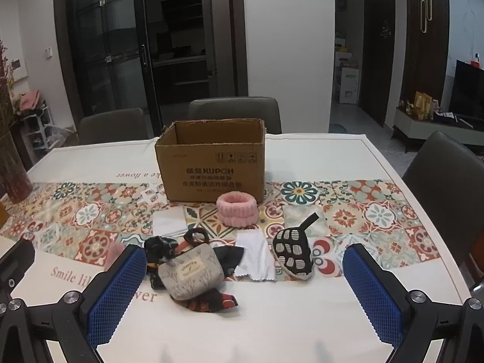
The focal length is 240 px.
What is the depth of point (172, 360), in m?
0.254
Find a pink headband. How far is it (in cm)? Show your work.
Pixel: (236, 206)
Opposite edges: (217, 212), (257, 207)
Span in pixels = sqrt((257 - 217)^2 + (212 - 207)^2) = 40 px
Real span ≈ 8.1 cm
Depth = focal length * real span / span in pixels = 240 * 8.1 / 40 = 48.6 cm
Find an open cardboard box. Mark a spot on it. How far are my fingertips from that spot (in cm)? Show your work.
Where the fingertips would meet: pixel (246, 241), depth ≈ 12.9 cm
Open cardboard box: pixel (211, 161), depth ≈ 47.6 cm
Ahead = object depth - fingertip depth = 47.6 - 12.9 = 34.7 cm
Right of the fingertips ≈ -6.7 cm
Down from the fingertips ≈ -6.6 cm
Straight-line distance = sqrt(ahead^2 + right^2 + down^2) = sqrt(34.7^2 + (-6.7)^2 + (-6.6)^2) = 36.0 cm
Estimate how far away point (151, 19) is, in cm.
289.6
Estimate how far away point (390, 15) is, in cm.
196.5
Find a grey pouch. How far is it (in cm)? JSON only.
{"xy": [188, 273], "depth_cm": 34.7}
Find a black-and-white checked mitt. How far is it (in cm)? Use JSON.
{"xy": [293, 252], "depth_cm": 36.1}
